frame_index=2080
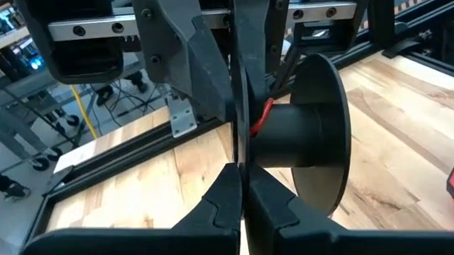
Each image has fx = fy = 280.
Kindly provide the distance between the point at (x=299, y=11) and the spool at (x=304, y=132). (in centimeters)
8.4 cm.

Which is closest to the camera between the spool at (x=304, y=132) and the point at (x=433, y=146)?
The spool at (x=304, y=132).

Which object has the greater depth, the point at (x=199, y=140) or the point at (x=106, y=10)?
The point at (x=199, y=140).

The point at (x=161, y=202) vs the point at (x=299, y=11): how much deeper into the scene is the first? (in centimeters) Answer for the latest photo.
27.5 cm.

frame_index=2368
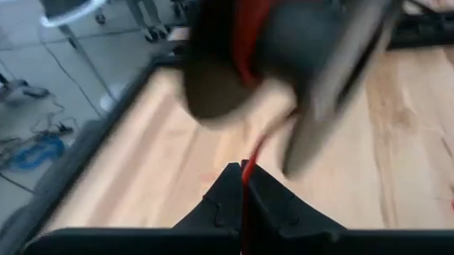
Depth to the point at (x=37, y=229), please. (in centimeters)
31.1 cm.

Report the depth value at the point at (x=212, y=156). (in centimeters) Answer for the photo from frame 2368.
34.2 cm.

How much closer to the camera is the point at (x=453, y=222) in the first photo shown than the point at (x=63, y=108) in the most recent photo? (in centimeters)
174.0 cm.

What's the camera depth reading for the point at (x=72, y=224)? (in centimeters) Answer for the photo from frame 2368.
31.6 cm.

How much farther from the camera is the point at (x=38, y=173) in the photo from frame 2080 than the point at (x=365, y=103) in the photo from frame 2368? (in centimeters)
188.9 cm.

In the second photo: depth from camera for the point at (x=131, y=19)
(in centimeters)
308.2 cm.

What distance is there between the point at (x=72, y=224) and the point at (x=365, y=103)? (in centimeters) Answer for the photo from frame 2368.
38.4 cm.

